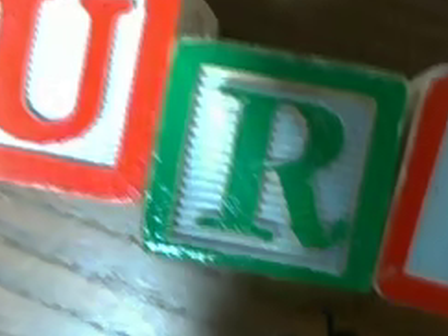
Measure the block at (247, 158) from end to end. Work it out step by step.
Actual size ≈ 2.9 cm
Opposite edges: (157, 141), (391, 186)
Size in the image = √((391 - 157)² + (186 - 141)²) = 238 px
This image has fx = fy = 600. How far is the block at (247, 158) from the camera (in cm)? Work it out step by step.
Distance = focal length × actual size / size in the image = 600 × 2.9 / 238 = 7.3 cm
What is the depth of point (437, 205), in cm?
7.4
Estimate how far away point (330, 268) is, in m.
0.075
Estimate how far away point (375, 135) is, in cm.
7.4
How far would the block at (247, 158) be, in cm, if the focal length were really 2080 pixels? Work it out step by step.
Distance = focal length × actual size / size in the image = 2080 × 2.9 / 238 = 25.3 cm
